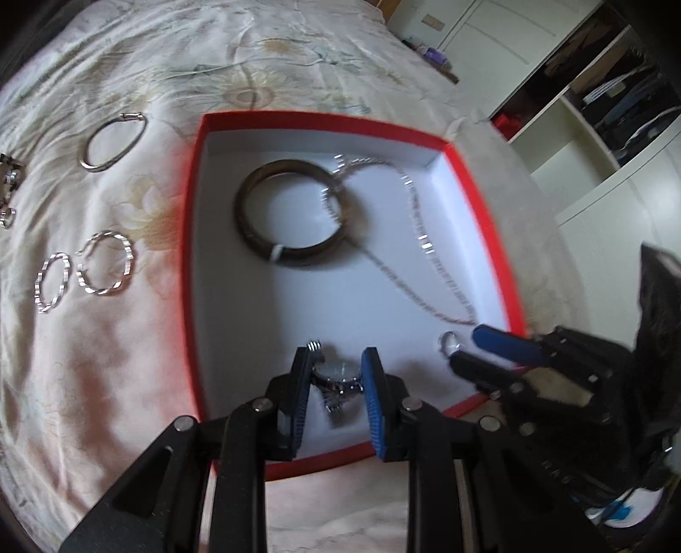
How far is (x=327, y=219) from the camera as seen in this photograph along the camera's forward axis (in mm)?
172

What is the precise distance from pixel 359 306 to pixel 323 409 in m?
0.065

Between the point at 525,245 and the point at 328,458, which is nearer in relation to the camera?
the point at 328,458

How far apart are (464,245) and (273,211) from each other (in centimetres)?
15.6

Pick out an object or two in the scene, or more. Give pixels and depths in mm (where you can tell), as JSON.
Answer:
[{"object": "wristwatch", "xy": [336, 377], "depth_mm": 116}, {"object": "hoop earrings", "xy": [85, 272]}, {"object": "thin silver bangle", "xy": [113, 143]}]

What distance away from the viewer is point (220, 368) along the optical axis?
0.395 ft

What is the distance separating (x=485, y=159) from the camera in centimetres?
30.5

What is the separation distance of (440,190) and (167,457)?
0.261m

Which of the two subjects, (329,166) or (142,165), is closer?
(142,165)

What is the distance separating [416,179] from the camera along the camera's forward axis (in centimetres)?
21.6

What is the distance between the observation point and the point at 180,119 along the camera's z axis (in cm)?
14.9

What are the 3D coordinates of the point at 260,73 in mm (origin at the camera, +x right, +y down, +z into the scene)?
(-87, -241, 213)

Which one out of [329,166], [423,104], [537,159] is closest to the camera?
[329,166]

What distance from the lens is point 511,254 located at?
248 mm

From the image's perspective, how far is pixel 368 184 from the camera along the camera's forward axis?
0.195 metres

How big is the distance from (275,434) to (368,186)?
181mm

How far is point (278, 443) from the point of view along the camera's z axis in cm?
6.7

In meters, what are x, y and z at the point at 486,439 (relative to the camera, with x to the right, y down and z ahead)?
(0.044, 0.045, 0.058)
